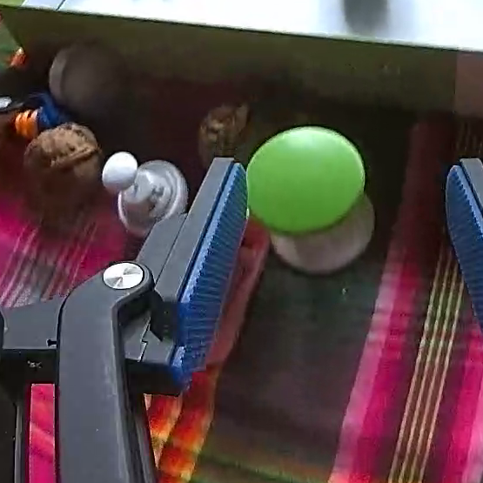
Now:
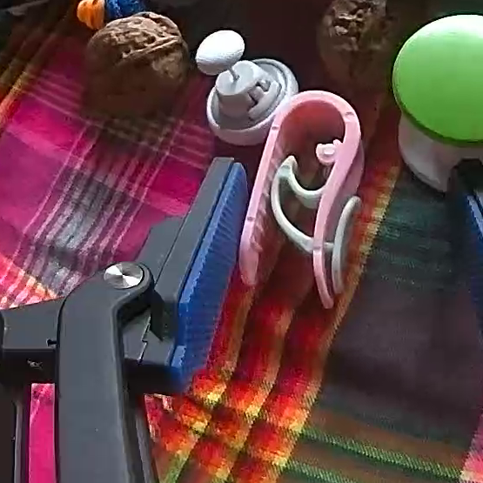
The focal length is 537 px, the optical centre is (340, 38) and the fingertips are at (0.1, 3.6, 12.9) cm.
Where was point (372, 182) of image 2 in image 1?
[248, 259]
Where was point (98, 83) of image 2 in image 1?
[35, 183]
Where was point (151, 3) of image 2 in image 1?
[74, 115]
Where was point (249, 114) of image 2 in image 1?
[149, 216]
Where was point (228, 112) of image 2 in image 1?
[133, 214]
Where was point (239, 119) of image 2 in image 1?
[142, 220]
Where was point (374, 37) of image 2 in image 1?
[239, 142]
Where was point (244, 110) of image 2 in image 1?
[145, 213]
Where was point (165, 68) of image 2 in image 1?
[85, 172]
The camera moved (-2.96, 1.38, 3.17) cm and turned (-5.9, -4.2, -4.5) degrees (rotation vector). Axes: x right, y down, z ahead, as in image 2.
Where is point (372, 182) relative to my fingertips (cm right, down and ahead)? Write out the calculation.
Same point in image 1: (248, 259)
Lens distortion: too large to triangulate
Depth: about 13.2 cm
Right of the camera = (x - centre x) * depth / focal length = (372 - 340) * 13.2 / 537 = 0.8 cm
Down from the camera = (y - centre y) * depth / focal length = (182 - 38) * 13.2 / 537 = 3.5 cm
Offset = (right, down, depth) - fingertips = (0.8, 3.5, 13.2) - (0.1, 3.6, 12.9) = (0.7, -0.1, 0.3) cm
Between the fingers? yes
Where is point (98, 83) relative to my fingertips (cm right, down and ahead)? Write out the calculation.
Same point in image 1: (35, 183)
Lens distortion: too large to triangulate
Depth: about 13.8 cm
Right of the camera: about -6.7 cm
Down from the camera: about 1.3 cm
Offset = (right, down, depth) - fingertips = (-6.7, 1.3, 13.8) - (0.1, 3.6, 12.9) = (-6.8, -2.3, 0.9) cm
Between the fingers? no
